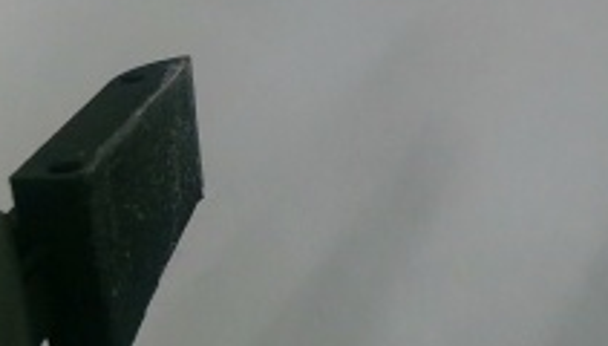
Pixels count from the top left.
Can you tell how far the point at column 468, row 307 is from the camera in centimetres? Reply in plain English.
The z-distance from the camera to the point at column 468, row 307 is 17.2 centimetres.

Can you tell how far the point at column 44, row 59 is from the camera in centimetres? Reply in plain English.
The z-distance from the camera to the point at column 44, row 59 is 20.6 centimetres.

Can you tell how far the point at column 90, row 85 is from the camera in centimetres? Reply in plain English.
The z-distance from the camera to the point at column 90, row 85 is 20.2 centimetres.

